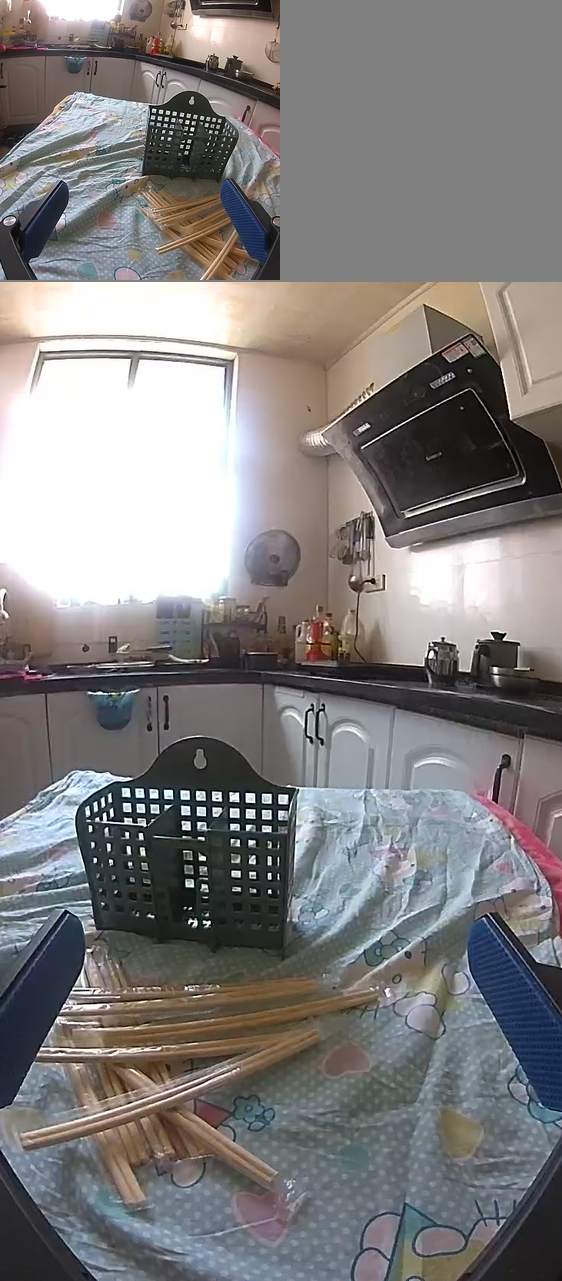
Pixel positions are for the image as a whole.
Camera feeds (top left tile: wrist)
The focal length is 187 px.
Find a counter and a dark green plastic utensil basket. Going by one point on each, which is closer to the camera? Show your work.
Counter: pixel (94, 242), depth ≈ 20.6 cm
Dark green plastic utensil basket: pixel (189, 141), depth ≈ 33.9 cm
Depths: 20.6 < 33.9
Closer to the camera: counter
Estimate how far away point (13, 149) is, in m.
0.341
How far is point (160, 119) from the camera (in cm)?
38.4
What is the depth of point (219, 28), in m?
1.416
